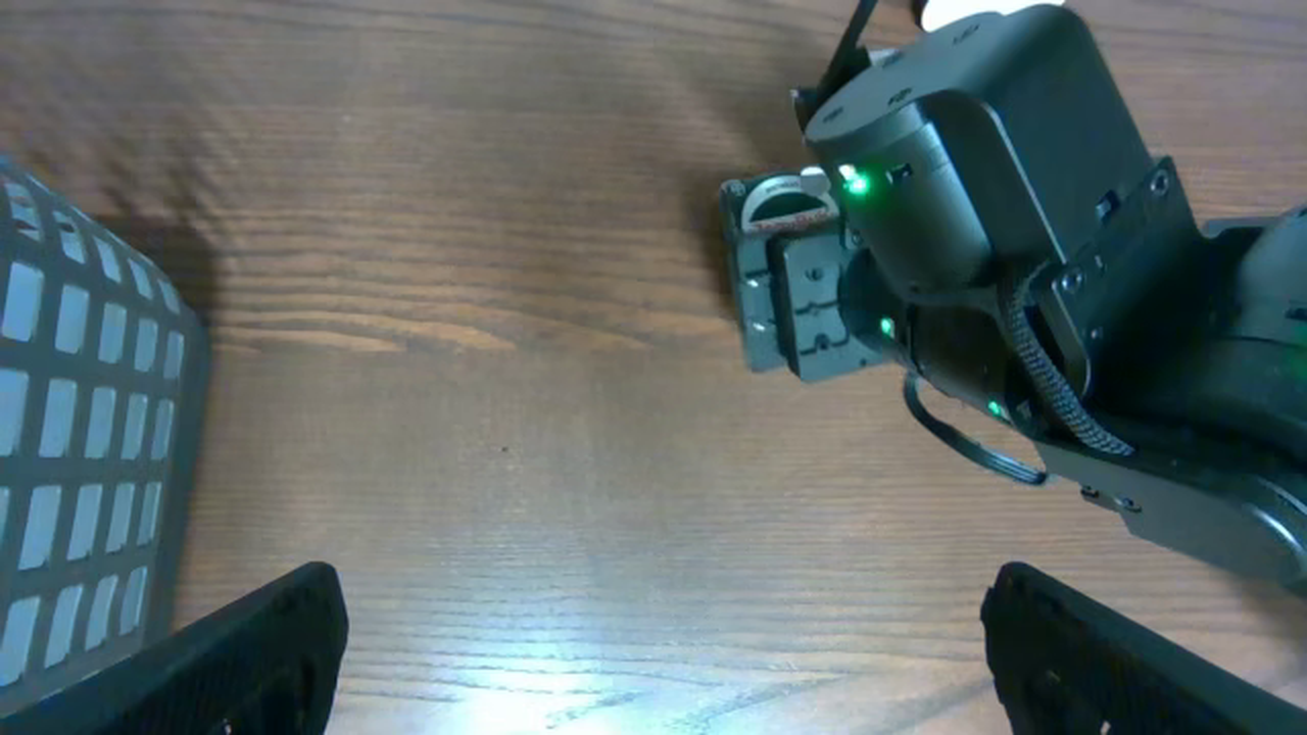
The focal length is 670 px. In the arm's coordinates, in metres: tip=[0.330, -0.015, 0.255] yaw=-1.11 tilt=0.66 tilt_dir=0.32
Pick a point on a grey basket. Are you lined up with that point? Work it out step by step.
Grey basket: at (103, 335)
Going straight down, the gripper lands at: (602, 527)
Error right in the image ≈ -0.193 m
Error up in the image ≈ 0.074 m
Image right, in the arm's axes = (cos(yaw), sin(yaw)) = (cos(-1.11), sin(-1.11)) = (0.445, -0.896)
Image up, in the arm's axes = (-sin(yaw), cos(yaw)) = (0.896, 0.445)
Move = error right * image right + error up * image up = -0.193 * (0.445, -0.896) + 0.074 * (0.896, 0.445) = (-0.020, 0.206) m
Target = tip + move = (0.330, -0.015) + (-0.020, 0.206) = (0.310, 0.191) m
Length of the move = sqrt((-0.020)^2 + 0.206^2) = 0.207 m
Lined up (within 0.02 m)? 0.207 >= 0.02, so no
